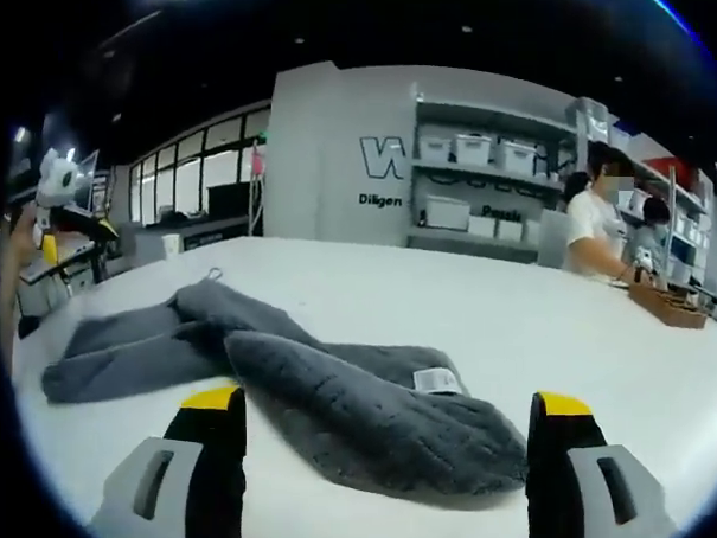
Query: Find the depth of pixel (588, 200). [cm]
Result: 75.7 centimetres
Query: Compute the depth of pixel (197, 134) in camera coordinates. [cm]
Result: 352.4 centimetres
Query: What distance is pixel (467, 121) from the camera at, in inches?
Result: 76.8 inches
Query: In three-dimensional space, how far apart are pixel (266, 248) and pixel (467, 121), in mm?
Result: 2198 millimetres
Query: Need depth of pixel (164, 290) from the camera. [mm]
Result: 444 millimetres
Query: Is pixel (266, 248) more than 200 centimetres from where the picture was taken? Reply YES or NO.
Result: NO
